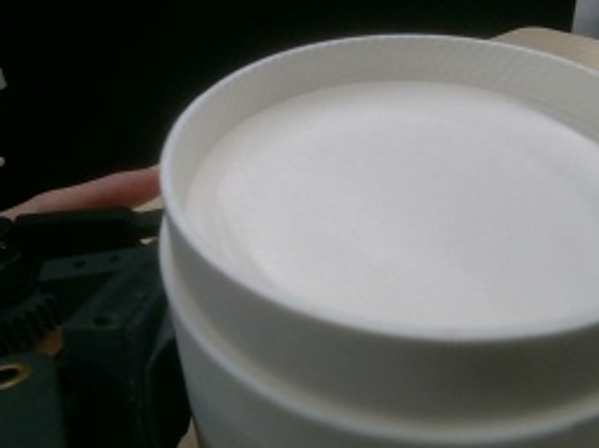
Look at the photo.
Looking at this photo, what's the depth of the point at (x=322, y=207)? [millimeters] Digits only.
72
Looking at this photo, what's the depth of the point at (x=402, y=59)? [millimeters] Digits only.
93
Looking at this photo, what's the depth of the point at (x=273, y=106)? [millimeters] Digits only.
90
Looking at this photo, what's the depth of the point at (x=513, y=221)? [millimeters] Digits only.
68
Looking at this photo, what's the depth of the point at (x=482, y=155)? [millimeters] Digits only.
78
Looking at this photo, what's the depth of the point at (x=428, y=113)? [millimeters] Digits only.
87
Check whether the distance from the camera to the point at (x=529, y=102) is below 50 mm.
No.
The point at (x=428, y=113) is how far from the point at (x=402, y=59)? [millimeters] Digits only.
14
